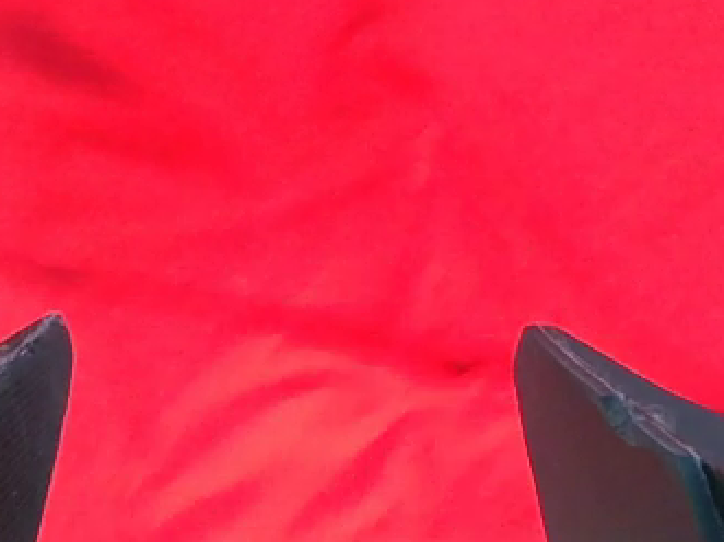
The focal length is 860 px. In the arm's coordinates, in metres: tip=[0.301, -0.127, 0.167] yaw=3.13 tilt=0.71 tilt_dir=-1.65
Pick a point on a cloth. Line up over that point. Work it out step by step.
Cloth: at (388, 38)
Where the gripper would land: (280, 213)
Gap right in the picture ≈ 0.037 m
Gap up in the picture ≈ 0.060 m
Picture right, in the arm's axes = (cos(yaw), sin(yaw)) = (cos(3.13), sin(3.13)) = (-1.000, 0.012)
Picture up, in the arm's axes = (-sin(yaw), cos(yaw)) = (-0.012, -1.000)
Move = gap right · picture right + gap up · picture up = 0.037 · (-1.000, 0.012) + 0.060 · (-0.012, -1.000) = (-0.038, -0.060) m
Goal = tip + move = (0.301, -0.127) + (-0.038, -0.060) = (0.263, -0.187) m
Distance to move = √((-0.038)² + (-0.060)²) = 0.071 m
Lined up before the move (within 0.02 m)? 0.071 ≥ 0.02, so no
